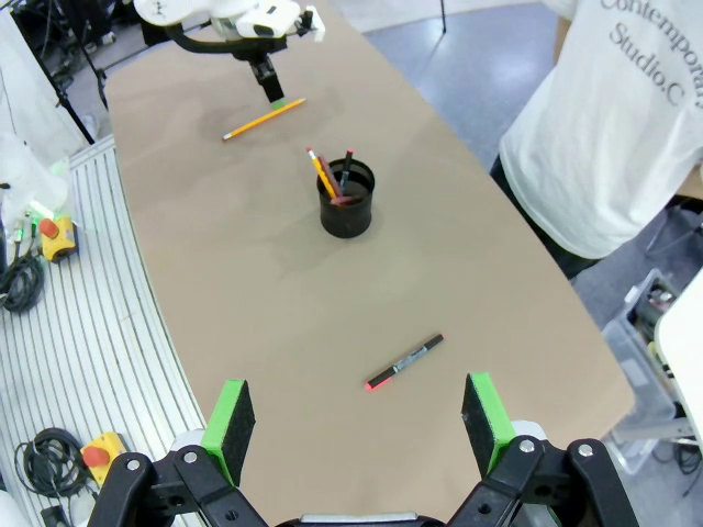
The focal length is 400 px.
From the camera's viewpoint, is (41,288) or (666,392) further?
(666,392)

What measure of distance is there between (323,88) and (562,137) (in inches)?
18.59

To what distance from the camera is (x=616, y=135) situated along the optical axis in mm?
500

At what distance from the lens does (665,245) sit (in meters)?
1.673

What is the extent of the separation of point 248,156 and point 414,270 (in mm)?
360

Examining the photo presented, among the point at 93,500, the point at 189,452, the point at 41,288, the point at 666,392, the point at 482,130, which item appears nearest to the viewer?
the point at 189,452

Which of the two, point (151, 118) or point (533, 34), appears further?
point (533, 34)

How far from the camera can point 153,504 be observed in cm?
8.7

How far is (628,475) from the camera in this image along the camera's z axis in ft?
4.178

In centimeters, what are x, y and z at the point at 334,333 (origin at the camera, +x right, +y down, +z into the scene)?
(-2.5, 8.6, 57.1)

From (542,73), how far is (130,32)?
115.02 inches

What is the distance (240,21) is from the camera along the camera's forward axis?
46.4cm

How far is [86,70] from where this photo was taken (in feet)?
7.100

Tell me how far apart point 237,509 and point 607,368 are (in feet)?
2.135

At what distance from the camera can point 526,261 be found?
2.008ft

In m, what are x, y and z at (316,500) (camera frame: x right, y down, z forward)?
(-0.048, 0.309, 0.483)

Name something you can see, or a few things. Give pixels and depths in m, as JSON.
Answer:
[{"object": "yellow stop-button box", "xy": [49, 235], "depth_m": 0.695}, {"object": "orange pencil", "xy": [320, 171], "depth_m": 0.543}, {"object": "marker", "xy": [405, 363], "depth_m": 0.546}]

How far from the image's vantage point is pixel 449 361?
0.556 m
